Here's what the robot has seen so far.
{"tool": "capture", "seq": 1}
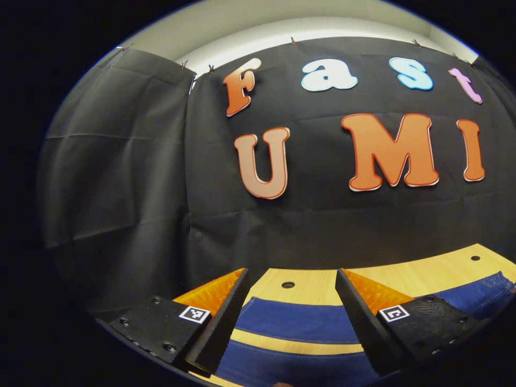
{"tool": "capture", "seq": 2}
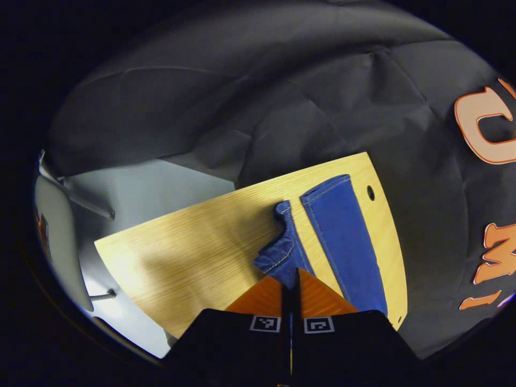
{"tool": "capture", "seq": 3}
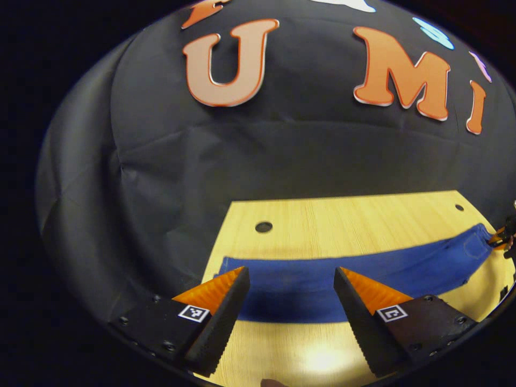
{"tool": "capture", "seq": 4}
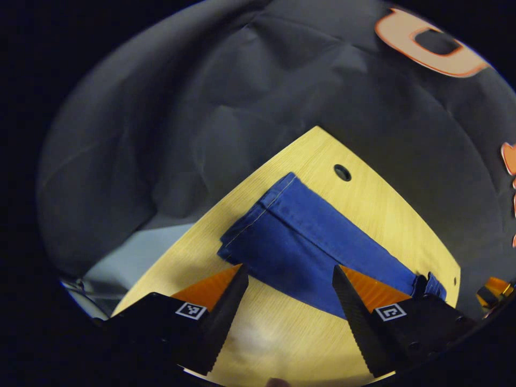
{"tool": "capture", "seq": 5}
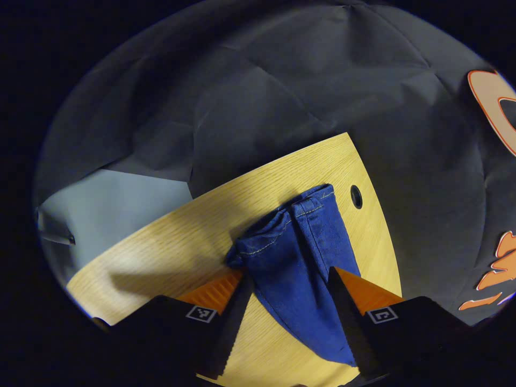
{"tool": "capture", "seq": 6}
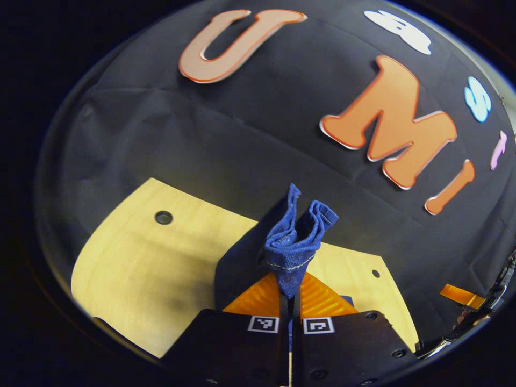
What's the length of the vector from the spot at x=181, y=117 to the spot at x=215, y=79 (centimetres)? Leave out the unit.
14.7
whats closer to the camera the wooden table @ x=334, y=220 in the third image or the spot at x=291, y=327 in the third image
spot at x=291, y=327 in the third image
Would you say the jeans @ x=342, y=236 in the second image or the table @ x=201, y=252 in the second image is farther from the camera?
jeans
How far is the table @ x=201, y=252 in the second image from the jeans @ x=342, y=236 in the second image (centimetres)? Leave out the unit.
30.9
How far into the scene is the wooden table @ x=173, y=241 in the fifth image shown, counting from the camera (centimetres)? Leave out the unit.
12.5
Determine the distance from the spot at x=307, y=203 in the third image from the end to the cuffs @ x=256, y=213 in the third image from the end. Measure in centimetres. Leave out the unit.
9.2
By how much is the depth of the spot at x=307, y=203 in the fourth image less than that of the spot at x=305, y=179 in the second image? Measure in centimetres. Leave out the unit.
6.9
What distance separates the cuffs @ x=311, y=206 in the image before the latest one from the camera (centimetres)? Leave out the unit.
19.7
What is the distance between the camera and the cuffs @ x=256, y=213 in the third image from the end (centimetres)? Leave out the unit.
24.3
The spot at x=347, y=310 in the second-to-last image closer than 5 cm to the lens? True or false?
false
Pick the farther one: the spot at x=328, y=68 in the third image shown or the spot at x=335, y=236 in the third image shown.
spot at x=335, y=236 in the third image shown
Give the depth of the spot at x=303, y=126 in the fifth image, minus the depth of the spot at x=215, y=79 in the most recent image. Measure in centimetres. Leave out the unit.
10.1
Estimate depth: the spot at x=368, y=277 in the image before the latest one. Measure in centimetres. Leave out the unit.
28.4
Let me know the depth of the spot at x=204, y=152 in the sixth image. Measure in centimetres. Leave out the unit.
45.5
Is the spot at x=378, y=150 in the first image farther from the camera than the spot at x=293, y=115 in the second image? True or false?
false
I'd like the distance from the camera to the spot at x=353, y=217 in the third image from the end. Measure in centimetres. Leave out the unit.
30.7
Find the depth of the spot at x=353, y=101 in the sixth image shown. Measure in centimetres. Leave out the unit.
29.0
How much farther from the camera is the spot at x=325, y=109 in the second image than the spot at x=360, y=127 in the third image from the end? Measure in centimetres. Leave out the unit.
18.5
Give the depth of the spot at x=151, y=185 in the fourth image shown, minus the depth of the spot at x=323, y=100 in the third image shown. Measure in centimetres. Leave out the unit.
22.5
